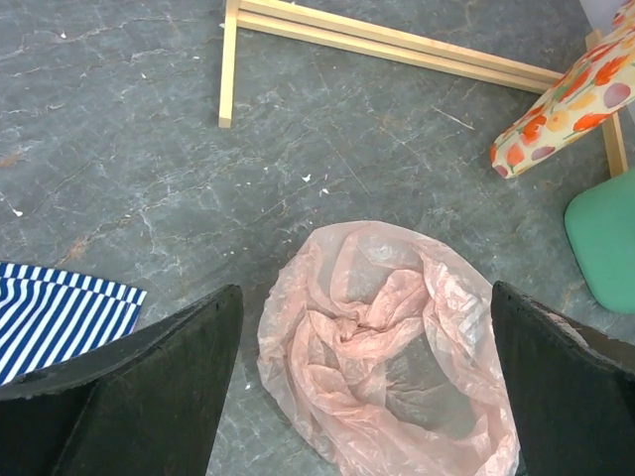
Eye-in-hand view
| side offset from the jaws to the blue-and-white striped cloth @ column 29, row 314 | Left: 28.1 cm |
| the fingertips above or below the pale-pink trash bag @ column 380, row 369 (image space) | Above |
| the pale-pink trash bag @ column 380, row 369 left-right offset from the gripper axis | Right: 1.3 cm |
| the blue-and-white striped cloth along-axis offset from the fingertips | 9.6 cm |
